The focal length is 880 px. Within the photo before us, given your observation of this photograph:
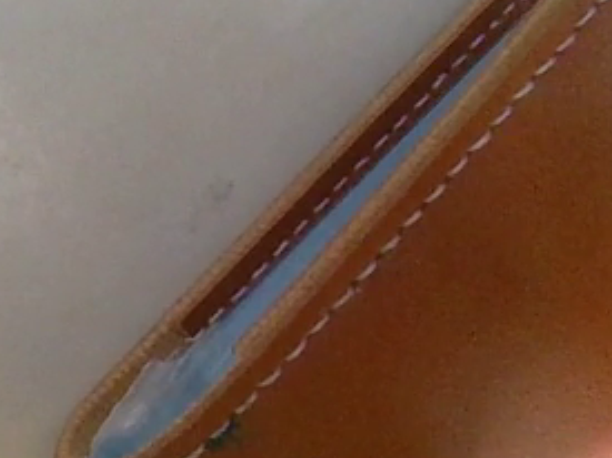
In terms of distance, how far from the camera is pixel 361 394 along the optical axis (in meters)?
0.079

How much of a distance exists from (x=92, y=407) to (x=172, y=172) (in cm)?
2.4

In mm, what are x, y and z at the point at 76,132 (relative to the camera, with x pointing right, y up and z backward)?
(-21, 9, -78)

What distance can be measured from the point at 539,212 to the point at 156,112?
0.037 m

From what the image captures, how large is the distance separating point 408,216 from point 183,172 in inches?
0.87

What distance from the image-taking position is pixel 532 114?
0.080 m

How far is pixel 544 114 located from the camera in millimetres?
81

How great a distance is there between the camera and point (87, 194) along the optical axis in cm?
7.9

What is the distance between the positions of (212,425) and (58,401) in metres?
0.019

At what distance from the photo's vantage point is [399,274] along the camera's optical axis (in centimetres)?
7.8

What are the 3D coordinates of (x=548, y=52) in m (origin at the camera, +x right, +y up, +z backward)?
(0.021, 0.016, -0.080)

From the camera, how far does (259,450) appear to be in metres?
0.075

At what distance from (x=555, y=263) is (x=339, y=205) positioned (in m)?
0.022

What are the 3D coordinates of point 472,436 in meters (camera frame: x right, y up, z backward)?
(0.016, -0.021, -0.087)

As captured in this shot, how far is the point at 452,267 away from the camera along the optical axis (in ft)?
0.264

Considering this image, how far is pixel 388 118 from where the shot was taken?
3.46 inches

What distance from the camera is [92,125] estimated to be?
0.078m

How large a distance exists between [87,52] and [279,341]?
0.100 ft
